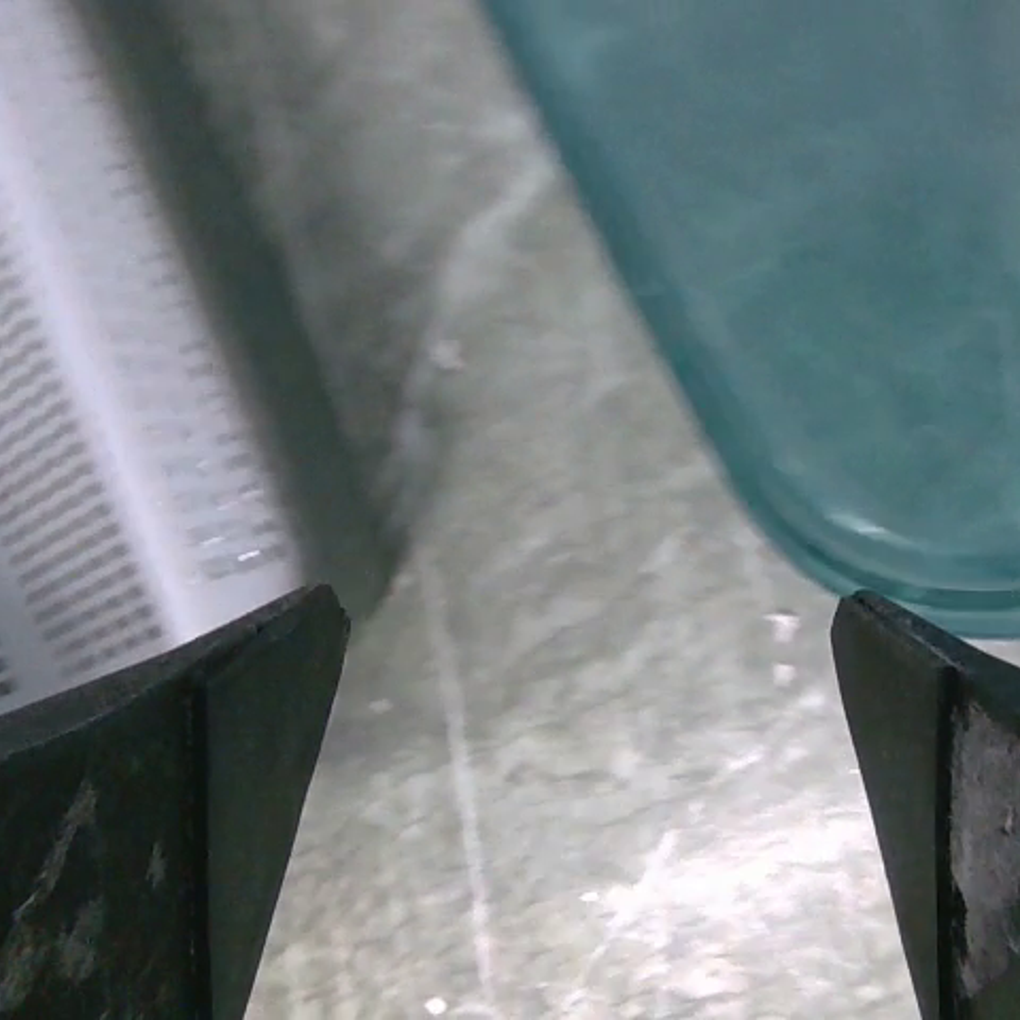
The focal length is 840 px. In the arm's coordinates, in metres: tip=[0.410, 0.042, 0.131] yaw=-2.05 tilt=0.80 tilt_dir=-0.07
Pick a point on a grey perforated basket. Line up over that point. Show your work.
Grey perforated basket: pixel (132, 457)
Spot straight below the gripper: (759, 498)
Offset right in the picture ~ -0.176 m
Offset up in the picture ~ 0.012 m
Picture right, in the arm's axes = (cos(yaw), sin(yaw)) = (cos(-2.05), sin(-2.05)) = (-0.461, -0.887)
Picture up, in the arm's axes = (-sin(yaw), cos(yaw)) = (0.887, -0.461)
Move = offset right * picture right + offset up * picture up = -0.176 * (-0.461, -0.887) + 0.012 * (0.887, -0.461) = (0.092, 0.151) m
New position = tip + move = (0.410, 0.042) + (0.092, 0.151) = (0.502, 0.193) m
Length of the move = sqrt(0.092**2 + 0.151**2) = 0.177 m
Lined up before the move (within 0.02 m)? 0.177 >= 0.02, so no
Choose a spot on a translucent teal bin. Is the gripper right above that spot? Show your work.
Translucent teal bin: pixel (946, 249)
Spot straight below the gripper: (759, 498)
Offset right in the picture ~ 0.050 m
Offset up in the picture ~ 0.072 m
Picture right, in the arm's axes = (cos(yaw), sin(yaw)) = (cos(-2.05), sin(-2.05)) = (-0.461, -0.887)
Picture up, in the arm's axes = (-sin(yaw), cos(yaw)) = (0.887, -0.461)
Move = offset right * picture right + offset up * picture up = 0.050 * (-0.461, -0.887) + 0.072 * (0.887, -0.461) = (0.041, -0.078) m
New position = tip + move = (0.410, 0.042) + (0.041, -0.078) = (0.451, -0.036) m
Length of the move = sqrt(0.041**2 + (-0.078)**2) = 0.088 m
Lined up (within 0.02 m)? 0.088 >= 0.02, so no
